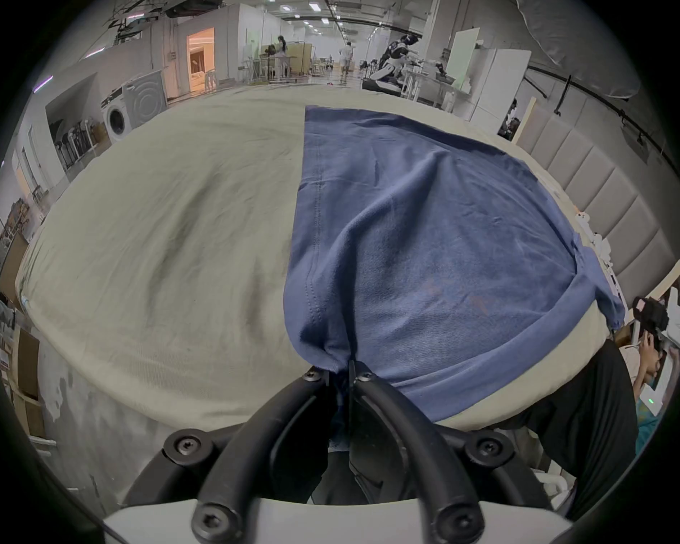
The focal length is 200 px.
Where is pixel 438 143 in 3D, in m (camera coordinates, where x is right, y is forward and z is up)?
(0.187, 0.310, 0.244)

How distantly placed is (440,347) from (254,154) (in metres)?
0.270

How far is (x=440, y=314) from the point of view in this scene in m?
0.147

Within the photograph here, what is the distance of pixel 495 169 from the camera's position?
30.7cm

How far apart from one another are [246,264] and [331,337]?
7.5cm

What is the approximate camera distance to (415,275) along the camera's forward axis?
0.167 metres

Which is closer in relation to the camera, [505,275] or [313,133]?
[505,275]

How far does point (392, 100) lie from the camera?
1.884 feet

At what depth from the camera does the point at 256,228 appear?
5.76 inches

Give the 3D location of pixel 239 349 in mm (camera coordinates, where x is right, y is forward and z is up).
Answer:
(-56, 100, -43)

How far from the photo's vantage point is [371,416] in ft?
0.254

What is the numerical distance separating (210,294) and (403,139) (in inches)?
13.21

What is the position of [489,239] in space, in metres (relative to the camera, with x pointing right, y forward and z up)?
(0.186, 0.210, 0.041)

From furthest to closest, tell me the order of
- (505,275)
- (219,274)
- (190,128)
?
1. (190,128)
2. (505,275)
3. (219,274)

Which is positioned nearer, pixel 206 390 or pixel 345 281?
pixel 206 390

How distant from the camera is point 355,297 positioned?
0.149 m

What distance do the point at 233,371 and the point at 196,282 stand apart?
0.212ft

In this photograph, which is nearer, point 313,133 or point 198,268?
point 198,268

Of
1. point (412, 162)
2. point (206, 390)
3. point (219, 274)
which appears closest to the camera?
point (206, 390)

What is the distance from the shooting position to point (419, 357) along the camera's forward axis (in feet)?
0.426

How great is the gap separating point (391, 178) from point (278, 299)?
7.67 inches

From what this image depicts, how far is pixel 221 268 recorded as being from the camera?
0.409 feet

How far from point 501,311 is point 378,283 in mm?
128
